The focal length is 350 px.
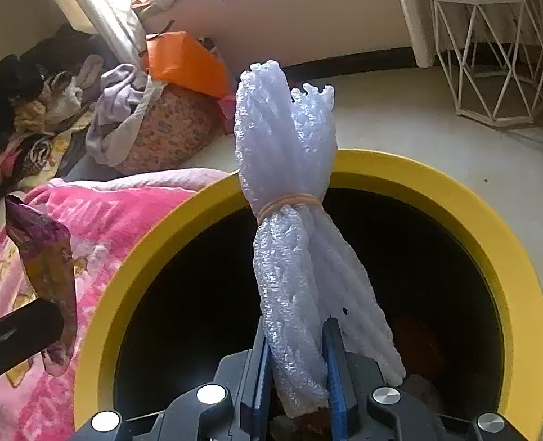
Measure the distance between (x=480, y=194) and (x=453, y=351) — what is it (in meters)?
0.669

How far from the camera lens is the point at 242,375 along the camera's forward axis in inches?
3.43

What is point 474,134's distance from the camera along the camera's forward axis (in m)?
0.876

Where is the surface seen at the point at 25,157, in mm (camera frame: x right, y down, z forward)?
(-1290, -347, 1449)

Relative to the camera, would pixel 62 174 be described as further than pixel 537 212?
Yes

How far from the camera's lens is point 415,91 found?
113.6cm

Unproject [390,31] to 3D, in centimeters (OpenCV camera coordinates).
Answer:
(45.5, -76.1, 116.7)

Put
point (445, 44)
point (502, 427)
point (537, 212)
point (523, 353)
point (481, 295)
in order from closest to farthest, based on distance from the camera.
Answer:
1. point (502, 427)
2. point (523, 353)
3. point (481, 295)
4. point (537, 212)
5. point (445, 44)

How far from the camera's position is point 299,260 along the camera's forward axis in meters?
0.115

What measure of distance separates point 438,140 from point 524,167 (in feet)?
0.928

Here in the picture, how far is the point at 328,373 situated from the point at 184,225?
18.4 cm

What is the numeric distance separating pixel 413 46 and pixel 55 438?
1.225 m

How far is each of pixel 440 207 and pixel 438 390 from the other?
0.183 metres

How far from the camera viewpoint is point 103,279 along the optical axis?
0.330 meters

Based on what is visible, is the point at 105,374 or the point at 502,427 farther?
the point at 105,374

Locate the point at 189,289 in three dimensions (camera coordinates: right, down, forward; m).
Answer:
(-0.065, 0.053, 0.262)

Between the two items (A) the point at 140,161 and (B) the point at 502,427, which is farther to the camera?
(A) the point at 140,161

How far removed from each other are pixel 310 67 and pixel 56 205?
1304 millimetres

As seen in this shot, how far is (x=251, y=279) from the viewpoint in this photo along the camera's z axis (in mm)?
288

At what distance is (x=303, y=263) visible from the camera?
0.114 meters

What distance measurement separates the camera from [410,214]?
7.90 inches

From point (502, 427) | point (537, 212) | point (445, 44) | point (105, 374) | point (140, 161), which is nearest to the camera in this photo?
point (502, 427)

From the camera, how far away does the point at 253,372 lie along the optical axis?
3.41 inches
